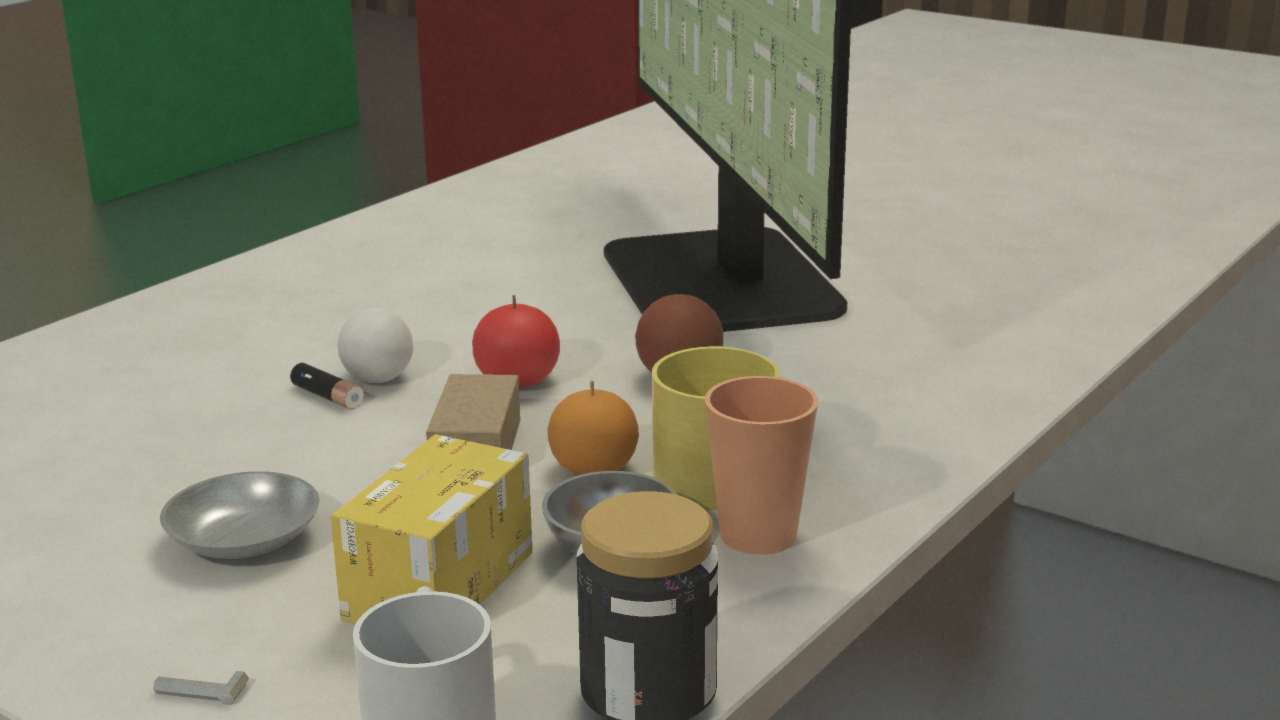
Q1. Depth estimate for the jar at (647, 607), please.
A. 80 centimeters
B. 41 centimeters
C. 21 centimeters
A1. A

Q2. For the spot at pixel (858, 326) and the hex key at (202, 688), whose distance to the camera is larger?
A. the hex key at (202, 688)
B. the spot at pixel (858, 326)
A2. B

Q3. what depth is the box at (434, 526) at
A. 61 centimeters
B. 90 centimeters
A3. B

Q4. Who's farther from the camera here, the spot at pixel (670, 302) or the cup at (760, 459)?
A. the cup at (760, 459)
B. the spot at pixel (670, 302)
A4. B

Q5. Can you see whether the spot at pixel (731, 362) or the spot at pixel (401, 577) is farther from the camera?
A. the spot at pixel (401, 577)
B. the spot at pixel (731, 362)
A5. B

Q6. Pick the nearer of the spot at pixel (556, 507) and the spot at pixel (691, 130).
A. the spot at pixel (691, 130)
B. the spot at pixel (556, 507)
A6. B

